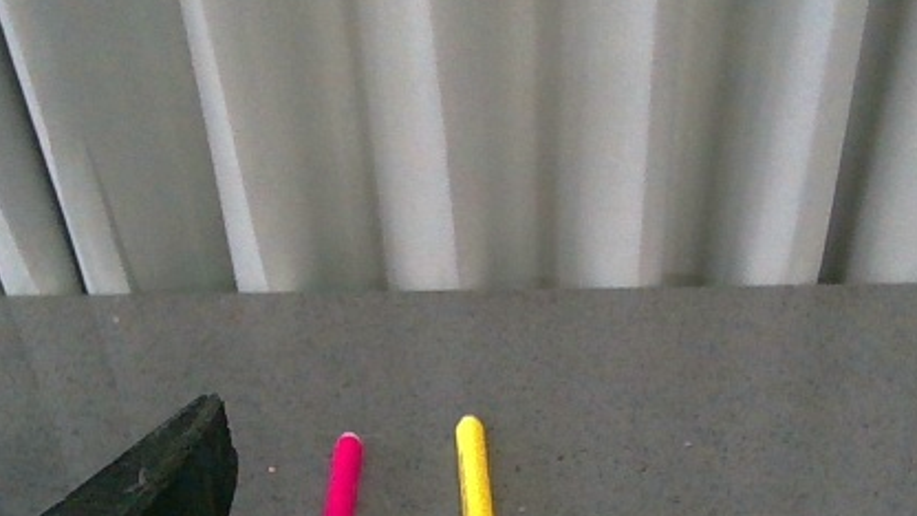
<question>Should the jaws be shifted right to match up with the yellow marker near (475,488)?
A. No
B. Yes</question>
<answer>A. No</answer>
<question>If the end effector travels 15 centimetres straight along where it's pointed, does it stop short of the yellow marker near (475,488)?
A. Yes
B. No</question>
<answer>A. Yes</answer>
<question>Robot, how far up or down in your own frame do you need to shift to line up with the yellow marker near (475,488)?
A. 28.8 centimetres down
B. 28.8 centimetres up</question>
<answer>A. 28.8 centimetres down</answer>
